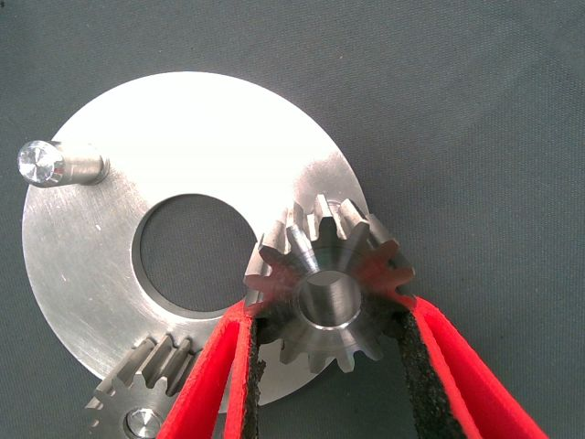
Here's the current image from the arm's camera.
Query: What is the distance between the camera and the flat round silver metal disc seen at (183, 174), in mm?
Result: Roughly 128 mm from the viewpoint.
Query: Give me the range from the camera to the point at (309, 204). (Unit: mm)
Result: Roughly 128 mm from the viewpoint.
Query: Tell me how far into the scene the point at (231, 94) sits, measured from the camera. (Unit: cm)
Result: Its depth is about 12.3 cm.
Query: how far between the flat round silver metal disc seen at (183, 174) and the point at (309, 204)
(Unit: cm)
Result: Straight line: 4.7 cm.
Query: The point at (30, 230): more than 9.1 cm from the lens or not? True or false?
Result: true
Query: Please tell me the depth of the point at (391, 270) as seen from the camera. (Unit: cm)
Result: It's 7.8 cm away.
